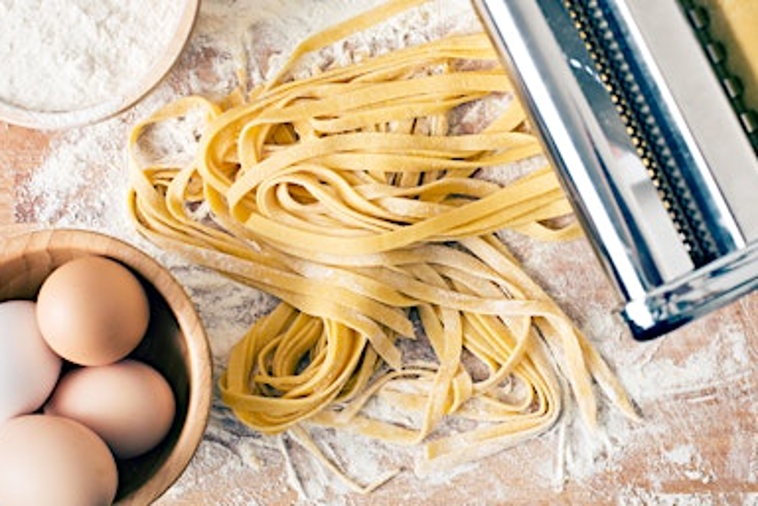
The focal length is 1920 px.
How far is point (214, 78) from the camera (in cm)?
88.9
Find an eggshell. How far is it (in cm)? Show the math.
Pixel: (117, 404)
Edges: (56, 388), (172, 420)
Apparent size = √((172 - 56)² + (420 - 388)²) = 120 px
True size ≈ 5.0 cm
Distance from the camera = focal length × true size / apparent size = 1920 × 5.0 / 120 = 80.0 cm
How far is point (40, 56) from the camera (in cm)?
85.4
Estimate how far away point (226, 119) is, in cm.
86.8
